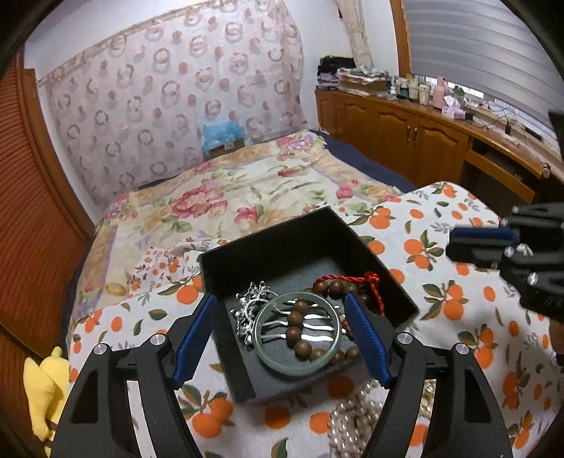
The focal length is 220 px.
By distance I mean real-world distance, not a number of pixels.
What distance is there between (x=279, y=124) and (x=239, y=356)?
2.028m

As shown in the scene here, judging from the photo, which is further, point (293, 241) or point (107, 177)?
point (107, 177)

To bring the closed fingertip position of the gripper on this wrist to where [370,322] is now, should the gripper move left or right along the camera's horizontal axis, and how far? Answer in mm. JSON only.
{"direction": "right", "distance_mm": 40}

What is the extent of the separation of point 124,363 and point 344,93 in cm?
198.2

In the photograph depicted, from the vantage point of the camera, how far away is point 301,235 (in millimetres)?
203

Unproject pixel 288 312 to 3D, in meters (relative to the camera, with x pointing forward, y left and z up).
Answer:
(0.181, -0.005, -0.063)

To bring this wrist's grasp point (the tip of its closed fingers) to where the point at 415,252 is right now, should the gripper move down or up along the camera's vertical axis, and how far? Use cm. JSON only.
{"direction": "up", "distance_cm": 2.1}

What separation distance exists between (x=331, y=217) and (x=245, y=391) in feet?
0.530

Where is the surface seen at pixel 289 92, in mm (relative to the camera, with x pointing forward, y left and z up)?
(1650, -70, 1345)

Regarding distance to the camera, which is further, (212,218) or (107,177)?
(107,177)

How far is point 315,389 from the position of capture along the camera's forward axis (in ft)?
0.455

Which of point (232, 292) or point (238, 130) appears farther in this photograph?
point (238, 130)

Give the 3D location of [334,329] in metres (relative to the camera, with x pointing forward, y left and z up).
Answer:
(0.155, -0.041, -0.069)

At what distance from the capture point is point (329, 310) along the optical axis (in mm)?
166

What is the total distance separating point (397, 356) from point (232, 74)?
2030mm

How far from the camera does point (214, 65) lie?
1.302m

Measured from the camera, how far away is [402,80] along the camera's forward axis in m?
1.165

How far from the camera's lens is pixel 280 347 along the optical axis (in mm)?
166

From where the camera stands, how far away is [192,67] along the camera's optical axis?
1.240 meters

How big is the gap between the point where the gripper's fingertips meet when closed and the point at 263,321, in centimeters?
5.6

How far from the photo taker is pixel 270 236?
19.2 centimetres

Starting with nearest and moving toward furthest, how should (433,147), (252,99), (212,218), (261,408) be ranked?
(261,408) < (212,218) < (433,147) < (252,99)

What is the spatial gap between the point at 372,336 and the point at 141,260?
2.630 ft

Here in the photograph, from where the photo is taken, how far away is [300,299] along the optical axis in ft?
0.594

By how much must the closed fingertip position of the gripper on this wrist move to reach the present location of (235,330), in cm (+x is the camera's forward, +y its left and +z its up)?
(4.4, 4.0, -4.4)

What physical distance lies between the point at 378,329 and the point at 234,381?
0.297 feet

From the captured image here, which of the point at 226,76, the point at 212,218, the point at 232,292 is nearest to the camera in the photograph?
the point at 232,292
